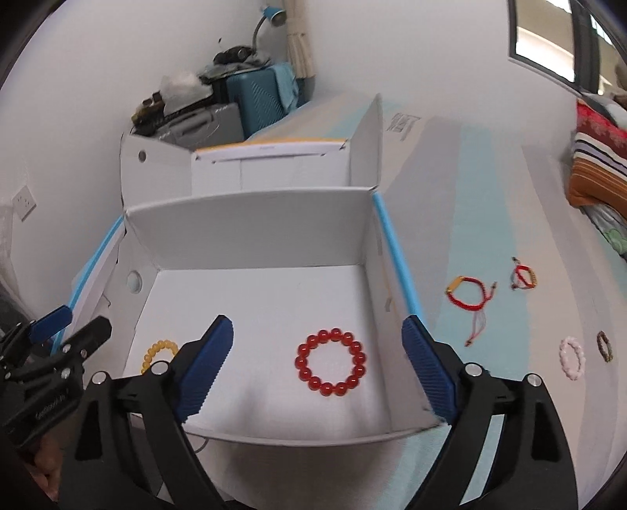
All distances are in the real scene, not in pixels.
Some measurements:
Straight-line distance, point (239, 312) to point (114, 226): 0.208 m.
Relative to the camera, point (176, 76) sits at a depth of 0.562 m.
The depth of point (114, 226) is 0.228 m.
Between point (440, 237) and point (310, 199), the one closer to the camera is point (310, 199).
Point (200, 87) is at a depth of 0.637 m.
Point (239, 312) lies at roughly 0.282 m from the camera.
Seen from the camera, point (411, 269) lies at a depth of 0.323 m.
